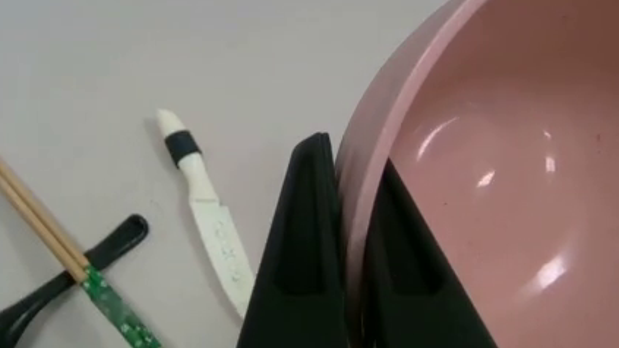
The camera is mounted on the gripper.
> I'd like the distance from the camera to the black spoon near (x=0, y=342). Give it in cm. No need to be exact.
Depth: 25 centimetres.
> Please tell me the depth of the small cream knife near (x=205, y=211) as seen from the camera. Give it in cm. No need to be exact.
It's 36 centimetres away.
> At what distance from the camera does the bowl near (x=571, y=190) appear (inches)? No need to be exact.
7 inches from the camera.
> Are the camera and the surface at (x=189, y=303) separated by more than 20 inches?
nope
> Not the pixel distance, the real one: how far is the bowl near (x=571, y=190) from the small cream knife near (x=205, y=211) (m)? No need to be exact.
About 0.26 metres apart.
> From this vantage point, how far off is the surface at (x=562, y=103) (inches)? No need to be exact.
The camera is 6 inches from the surface at (x=562, y=103).
